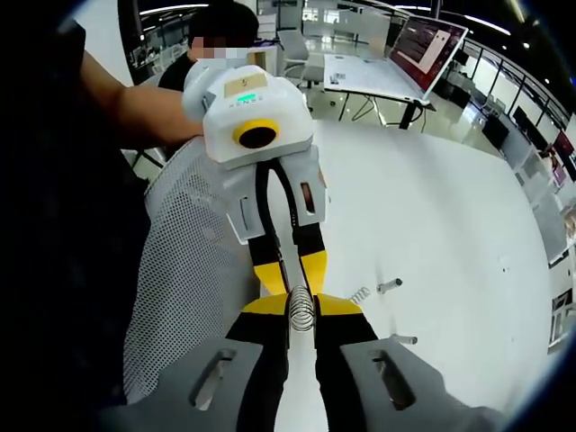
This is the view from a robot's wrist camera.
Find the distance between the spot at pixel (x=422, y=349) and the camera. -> 19.6 cm
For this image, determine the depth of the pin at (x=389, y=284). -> 22.6 cm
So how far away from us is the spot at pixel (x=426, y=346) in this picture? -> 19.9 cm
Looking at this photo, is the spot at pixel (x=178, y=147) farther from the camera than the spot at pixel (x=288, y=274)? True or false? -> False
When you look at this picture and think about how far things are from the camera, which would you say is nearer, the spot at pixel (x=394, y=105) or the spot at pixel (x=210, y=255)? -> The spot at pixel (x=210, y=255)
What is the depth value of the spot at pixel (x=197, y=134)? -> 20.9 cm
